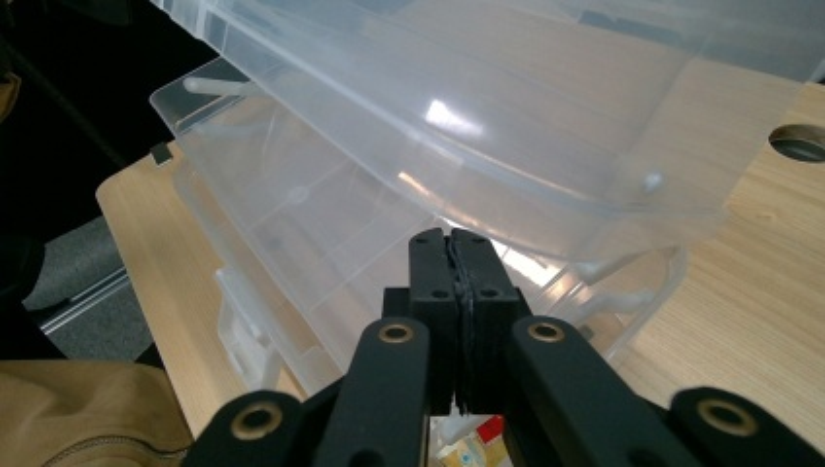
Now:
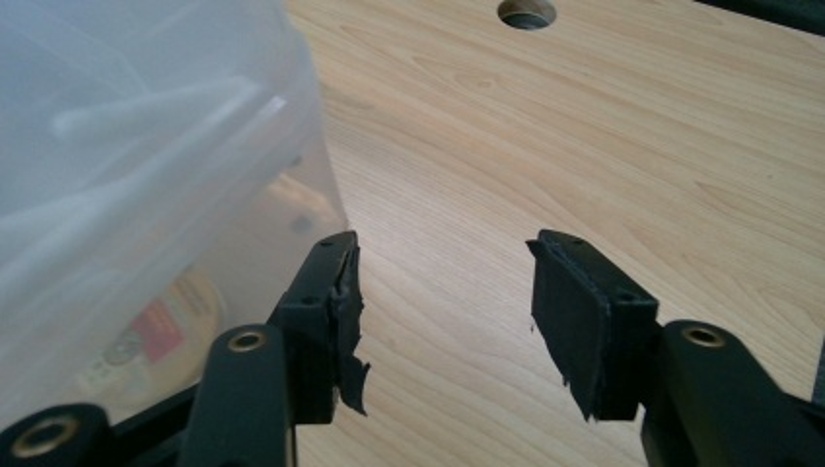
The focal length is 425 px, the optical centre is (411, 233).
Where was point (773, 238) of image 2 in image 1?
out of view
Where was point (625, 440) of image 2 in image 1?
out of view
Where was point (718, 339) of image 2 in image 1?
on the gripper
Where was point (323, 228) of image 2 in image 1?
[608, 341]
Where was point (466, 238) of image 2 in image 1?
[762, 380]
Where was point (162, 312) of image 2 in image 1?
hidden
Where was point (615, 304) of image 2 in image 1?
on the gripper
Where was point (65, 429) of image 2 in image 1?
on the gripper
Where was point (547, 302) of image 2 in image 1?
on the gripper
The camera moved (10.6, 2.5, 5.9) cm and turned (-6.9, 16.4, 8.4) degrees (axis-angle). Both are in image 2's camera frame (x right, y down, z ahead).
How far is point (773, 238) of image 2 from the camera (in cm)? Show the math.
Same point in image 1: out of view, so can't triangulate
Estimated depth: about 24.1 cm
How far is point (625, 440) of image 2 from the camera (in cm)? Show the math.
Same point in image 1: out of view, so can't triangulate
Estimated depth: about 19.2 cm
